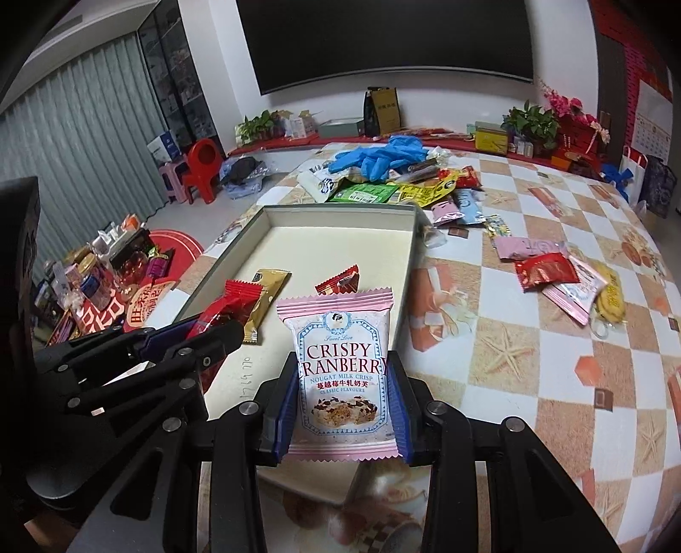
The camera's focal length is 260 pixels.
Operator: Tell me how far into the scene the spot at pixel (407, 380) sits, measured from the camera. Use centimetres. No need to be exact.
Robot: ~10 cm
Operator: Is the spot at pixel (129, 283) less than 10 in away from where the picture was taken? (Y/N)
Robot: N
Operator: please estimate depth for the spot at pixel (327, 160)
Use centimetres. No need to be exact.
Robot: ~51 cm
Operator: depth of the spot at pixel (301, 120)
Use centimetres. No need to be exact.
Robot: ~158 cm
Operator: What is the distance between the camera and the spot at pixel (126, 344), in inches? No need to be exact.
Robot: ~5 in
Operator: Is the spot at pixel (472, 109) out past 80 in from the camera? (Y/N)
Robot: N
